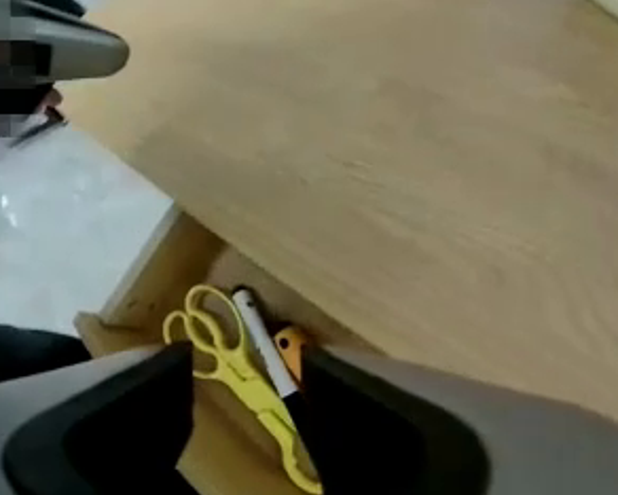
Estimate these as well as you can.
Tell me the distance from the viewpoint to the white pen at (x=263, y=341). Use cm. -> 28.3 centimeters
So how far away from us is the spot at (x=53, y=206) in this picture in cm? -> 90.4 centimeters
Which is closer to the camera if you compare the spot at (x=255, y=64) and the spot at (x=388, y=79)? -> The spot at (x=388, y=79)
